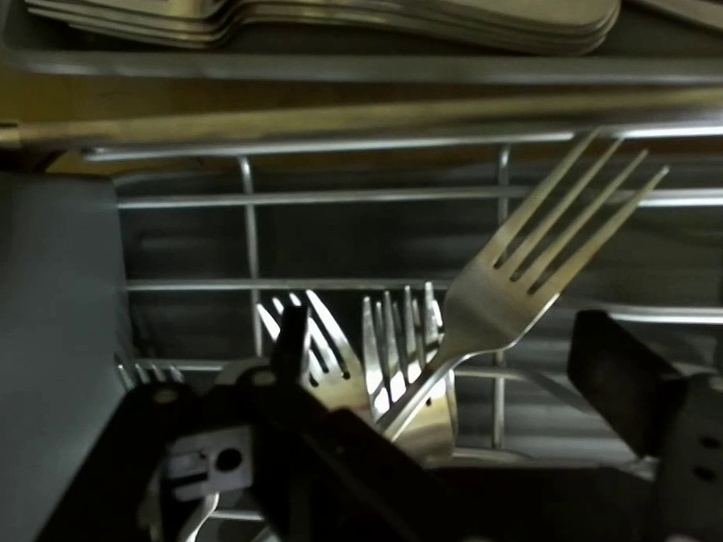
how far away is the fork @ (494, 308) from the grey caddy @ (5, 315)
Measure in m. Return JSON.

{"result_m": 0.134}

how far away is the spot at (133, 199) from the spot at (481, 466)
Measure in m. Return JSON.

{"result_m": 0.159}

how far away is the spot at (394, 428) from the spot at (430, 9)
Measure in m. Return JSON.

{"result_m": 0.153}

